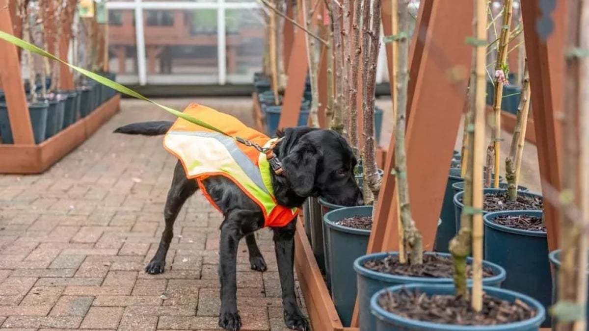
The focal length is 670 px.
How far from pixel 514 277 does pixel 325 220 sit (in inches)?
33.7

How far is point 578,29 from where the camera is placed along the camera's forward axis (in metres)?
1.31

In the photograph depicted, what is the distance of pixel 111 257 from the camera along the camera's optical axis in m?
4.41

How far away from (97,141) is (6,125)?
86.2 inches

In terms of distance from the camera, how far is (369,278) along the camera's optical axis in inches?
81.9

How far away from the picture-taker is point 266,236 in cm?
503

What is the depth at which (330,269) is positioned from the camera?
318cm

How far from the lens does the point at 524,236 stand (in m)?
2.71

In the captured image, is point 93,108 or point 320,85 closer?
point 320,85

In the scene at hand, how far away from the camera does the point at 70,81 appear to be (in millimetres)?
10070

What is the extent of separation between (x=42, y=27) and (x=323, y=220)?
7.30m

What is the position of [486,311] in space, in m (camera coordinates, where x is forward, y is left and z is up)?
(1.84, -0.53, -0.40)

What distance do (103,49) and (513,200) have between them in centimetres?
1125

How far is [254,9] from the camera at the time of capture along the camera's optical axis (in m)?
13.9

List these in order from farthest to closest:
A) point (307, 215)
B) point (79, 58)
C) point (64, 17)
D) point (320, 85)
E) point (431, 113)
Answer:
point (79, 58) → point (64, 17) → point (320, 85) → point (307, 215) → point (431, 113)

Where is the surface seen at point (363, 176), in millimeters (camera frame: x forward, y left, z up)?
(3523, -362, -59)

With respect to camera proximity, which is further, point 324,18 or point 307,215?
point 324,18

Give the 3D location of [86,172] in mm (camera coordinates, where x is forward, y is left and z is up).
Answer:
(7234, 2248, -74)

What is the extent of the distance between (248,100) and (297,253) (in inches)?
384

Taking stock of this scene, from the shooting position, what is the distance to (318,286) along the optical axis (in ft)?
10.6

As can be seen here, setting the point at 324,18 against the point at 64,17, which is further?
the point at 64,17

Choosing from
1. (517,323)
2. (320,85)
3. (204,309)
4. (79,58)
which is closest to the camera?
(517,323)

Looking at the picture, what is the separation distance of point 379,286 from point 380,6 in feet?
4.57
